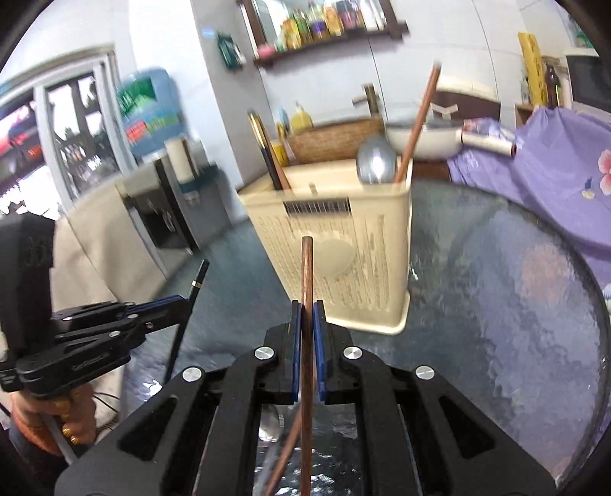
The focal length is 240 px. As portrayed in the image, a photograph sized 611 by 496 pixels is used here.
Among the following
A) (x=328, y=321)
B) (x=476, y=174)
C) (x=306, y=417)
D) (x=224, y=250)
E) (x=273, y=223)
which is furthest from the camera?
(x=476, y=174)

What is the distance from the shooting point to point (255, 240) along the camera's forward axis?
0.482 metres

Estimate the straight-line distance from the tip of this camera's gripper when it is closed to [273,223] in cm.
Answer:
9.3

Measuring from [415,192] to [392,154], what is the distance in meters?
0.352

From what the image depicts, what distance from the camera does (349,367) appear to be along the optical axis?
7.5 cm

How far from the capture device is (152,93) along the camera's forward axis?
2.144 feet

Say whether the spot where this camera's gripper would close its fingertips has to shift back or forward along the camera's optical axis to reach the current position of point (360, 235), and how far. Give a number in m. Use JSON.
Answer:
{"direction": "forward", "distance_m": 0.037}

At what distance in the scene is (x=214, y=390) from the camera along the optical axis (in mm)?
64

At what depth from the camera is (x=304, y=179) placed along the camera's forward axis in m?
0.239

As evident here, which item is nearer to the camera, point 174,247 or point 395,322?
point 395,322

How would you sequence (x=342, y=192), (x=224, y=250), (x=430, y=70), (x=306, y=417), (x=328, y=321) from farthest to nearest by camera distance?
1. (x=430, y=70)
2. (x=224, y=250)
3. (x=328, y=321)
4. (x=342, y=192)
5. (x=306, y=417)

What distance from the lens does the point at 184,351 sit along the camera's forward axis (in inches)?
10.46

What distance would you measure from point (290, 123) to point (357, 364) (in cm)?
125.9

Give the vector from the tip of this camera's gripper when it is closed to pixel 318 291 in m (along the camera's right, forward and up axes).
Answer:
(0.012, 0.100, -0.008)

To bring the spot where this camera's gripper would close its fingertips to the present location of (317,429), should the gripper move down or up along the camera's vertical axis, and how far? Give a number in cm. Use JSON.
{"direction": "down", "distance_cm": 12.0}

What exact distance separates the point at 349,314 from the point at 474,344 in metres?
0.138

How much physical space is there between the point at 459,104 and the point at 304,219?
0.862 metres

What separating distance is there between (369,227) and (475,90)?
915 millimetres

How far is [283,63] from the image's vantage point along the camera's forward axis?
3.090 ft

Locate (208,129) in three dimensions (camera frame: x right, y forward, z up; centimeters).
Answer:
(-42.1, 87.1, 51.0)

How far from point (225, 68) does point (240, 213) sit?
0.712 m

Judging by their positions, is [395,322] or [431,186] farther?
[431,186]

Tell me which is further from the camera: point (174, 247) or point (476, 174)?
point (174, 247)

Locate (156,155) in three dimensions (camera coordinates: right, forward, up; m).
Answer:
(-0.601, 0.760, 0.368)

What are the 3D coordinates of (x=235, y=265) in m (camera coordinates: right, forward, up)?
(-0.128, 0.420, -0.036)

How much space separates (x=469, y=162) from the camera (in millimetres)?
555

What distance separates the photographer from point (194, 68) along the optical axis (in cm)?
70.1
